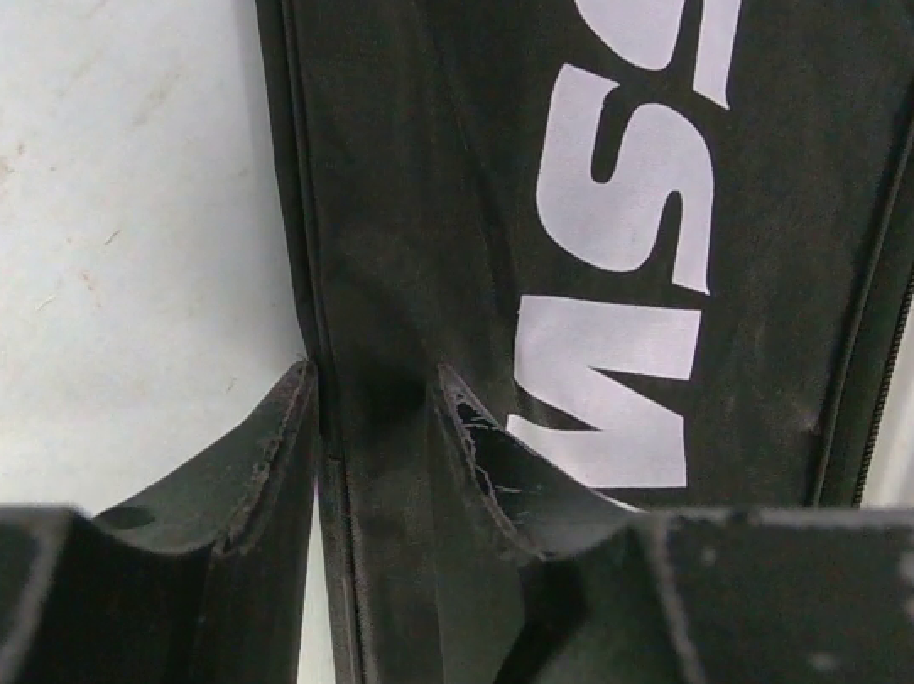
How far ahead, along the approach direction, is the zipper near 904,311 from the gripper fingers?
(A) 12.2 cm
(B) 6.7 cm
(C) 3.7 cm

C

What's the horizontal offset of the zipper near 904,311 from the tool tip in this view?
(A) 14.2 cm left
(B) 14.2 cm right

B

